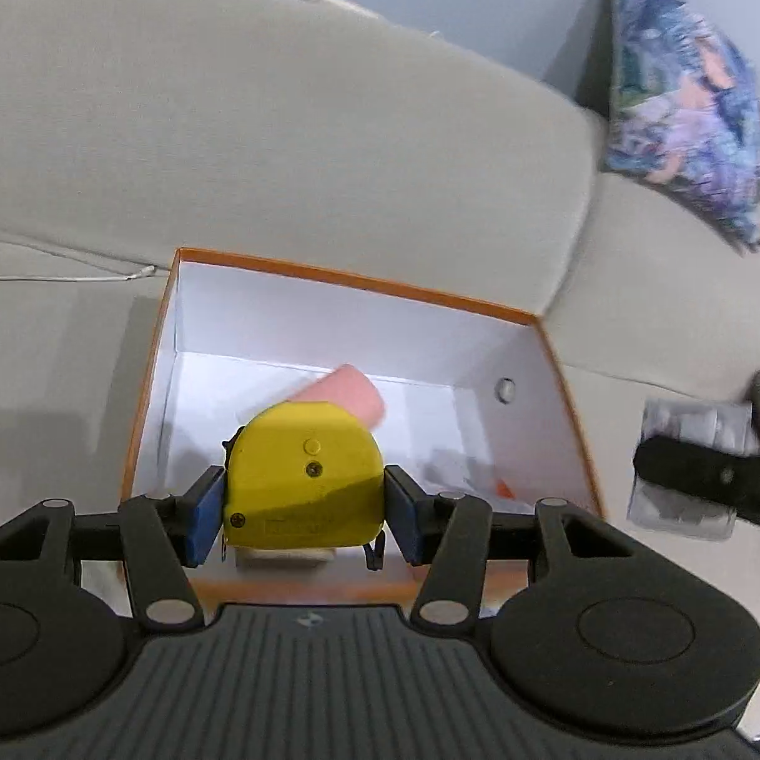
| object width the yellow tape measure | 0.051m |
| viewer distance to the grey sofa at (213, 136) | 0.406m |
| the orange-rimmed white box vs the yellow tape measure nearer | the yellow tape measure |
